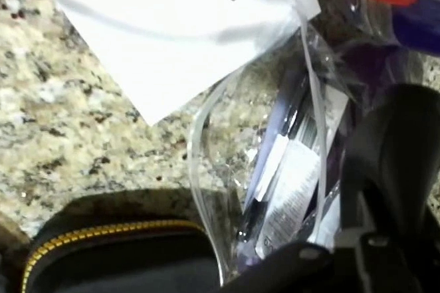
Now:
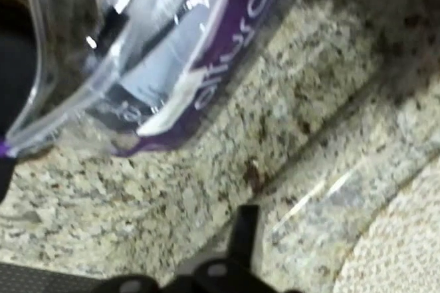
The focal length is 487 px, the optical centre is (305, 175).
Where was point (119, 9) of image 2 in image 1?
[259, 198]
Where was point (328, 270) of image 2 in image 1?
out of view
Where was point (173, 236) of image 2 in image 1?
out of view
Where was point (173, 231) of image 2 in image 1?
out of view
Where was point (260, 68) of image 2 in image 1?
hidden
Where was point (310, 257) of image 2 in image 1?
out of view
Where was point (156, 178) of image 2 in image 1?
out of view
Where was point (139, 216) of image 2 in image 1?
out of view
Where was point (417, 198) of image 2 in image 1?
out of view
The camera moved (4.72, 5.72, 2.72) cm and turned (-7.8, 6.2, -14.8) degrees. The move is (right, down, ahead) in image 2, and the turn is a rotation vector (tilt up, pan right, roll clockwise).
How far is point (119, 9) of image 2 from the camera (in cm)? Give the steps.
Same point in image 1: (259, 198)
Lens distortion: small
Without the rotation = (259, 198) rotated by (7.8, -6.2, 14.8) degrees = (209, 112)
Parallax in y = 112 - 9 = 103 px
Pixels from centre = 112 - 175 = -63 px
Depth = (focal length * move down - pixels from centre * move ahead) / parallax = (487 * 5.72 - (-63) * 2.72) / 103 = (2785.64 - (-171.36)) / 103 = 2957 / 103 = 28.7 cm
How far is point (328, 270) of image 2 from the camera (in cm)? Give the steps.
Same point in image 1: out of view, so can't triangulate
Depth: about 38.9 cm
